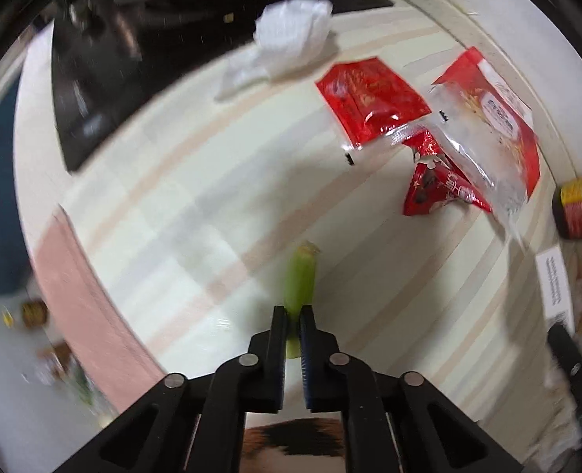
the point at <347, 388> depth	5.9cm
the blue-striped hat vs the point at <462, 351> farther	blue-striped hat not found
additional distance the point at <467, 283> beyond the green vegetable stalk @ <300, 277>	2.6cm
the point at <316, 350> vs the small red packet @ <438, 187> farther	the small red packet @ <438, 187>
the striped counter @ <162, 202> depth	13.3cm
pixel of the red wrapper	<371, 98>
